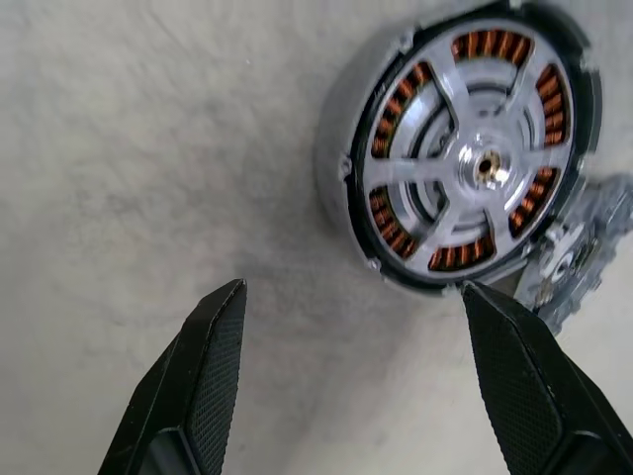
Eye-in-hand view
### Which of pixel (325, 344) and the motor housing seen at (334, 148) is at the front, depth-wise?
the motor housing seen at (334, 148)

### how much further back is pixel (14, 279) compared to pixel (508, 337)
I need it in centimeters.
about 2.2cm

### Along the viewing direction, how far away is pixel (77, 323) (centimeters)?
about 11.1cm

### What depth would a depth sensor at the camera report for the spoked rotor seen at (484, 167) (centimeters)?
about 11.7cm

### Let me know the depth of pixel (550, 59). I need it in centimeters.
about 11.1cm

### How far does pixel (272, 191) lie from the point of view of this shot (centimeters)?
about 11.8cm

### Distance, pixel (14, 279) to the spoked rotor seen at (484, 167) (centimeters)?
about 13.5cm

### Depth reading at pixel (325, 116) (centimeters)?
about 11.4cm

